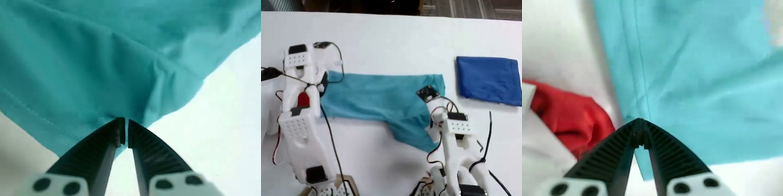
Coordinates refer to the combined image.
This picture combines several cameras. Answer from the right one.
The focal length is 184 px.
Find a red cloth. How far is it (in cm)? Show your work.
Pixel: (571, 118)
Opposite edges: (546, 125), (579, 95)
Span in the image = √((579 − 546)² + (125 − 95)²) = 45 px
True span ≈ 3.1 cm
Distance from the camera = focal length × true span / span in the image = 184 × 3.1 / 45 = 12.7 cm
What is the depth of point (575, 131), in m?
0.131
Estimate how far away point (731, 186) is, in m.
0.216
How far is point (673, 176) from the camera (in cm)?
8.1
